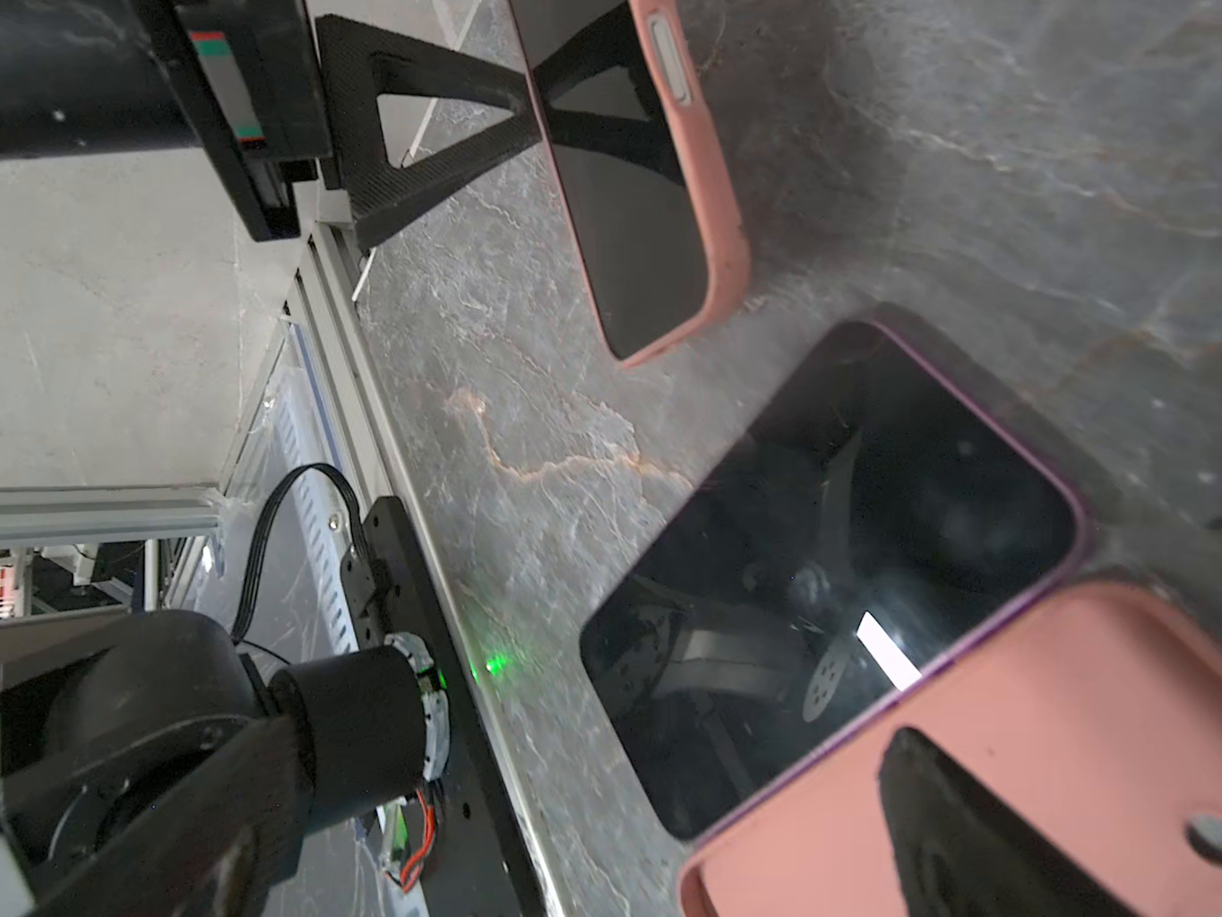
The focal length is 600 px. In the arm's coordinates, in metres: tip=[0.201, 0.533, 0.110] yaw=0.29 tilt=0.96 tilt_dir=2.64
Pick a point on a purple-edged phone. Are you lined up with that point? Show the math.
Purple-edged phone: at (835, 567)
Spot straight below the gripper: (821, 653)
Offset right in the picture ≈ 0.006 m
Offset up in the picture ≈ 0.021 m
Picture right, in the arm's axes = (cos(yaw), sin(yaw)) = (cos(0.29), sin(0.29)) = (0.958, 0.286)
Picture up, in the arm's axes = (-sin(yaw), cos(yaw)) = (-0.286, 0.958)
Move = offset right × picture right + offset up × picture up = 0.006 × (0.958, 0.286) + 0.021 × (-0.286, 0.958) = (0.000, 0.022) m
New position = tip + move = (0.201, 0.533) + (0.000, 0.022) = (0.201, 0.555) m
Length of the move = √(0.000² + 0.022²) = 0.022 m
Lined up (within 0.02 m)? 0.022 ≥ 0.02, so no
